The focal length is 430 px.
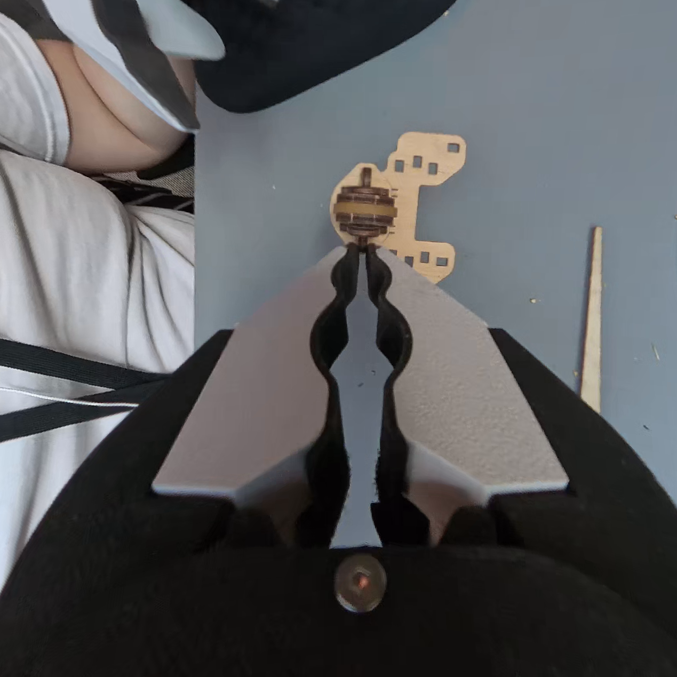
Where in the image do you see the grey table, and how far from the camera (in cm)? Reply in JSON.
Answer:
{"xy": [576, 48], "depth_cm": 15.6}

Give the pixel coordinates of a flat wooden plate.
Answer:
(405,207)

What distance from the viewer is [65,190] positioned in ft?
1.034

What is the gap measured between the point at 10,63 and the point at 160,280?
0.186 metres

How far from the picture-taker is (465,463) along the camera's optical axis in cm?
6.9

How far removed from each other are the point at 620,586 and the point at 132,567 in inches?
2.42

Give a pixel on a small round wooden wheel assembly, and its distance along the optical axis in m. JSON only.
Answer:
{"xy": [363, 209], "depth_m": 0.129}

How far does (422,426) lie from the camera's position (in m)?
0.075

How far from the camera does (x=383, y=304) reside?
0.336 feet

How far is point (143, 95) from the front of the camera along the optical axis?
129mm

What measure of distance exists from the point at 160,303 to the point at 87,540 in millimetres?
296

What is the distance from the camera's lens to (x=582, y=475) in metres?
0.067

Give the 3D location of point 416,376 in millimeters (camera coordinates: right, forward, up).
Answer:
(16, 84, -7)

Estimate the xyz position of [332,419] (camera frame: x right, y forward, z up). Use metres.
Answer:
(0.000, 0.078, -0.013)

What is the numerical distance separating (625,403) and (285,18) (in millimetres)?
244

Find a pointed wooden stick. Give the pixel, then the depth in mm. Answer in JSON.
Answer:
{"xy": [592, 319], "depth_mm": 160}

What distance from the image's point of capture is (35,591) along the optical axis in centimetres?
6.1

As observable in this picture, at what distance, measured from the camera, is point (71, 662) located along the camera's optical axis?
5.1cm
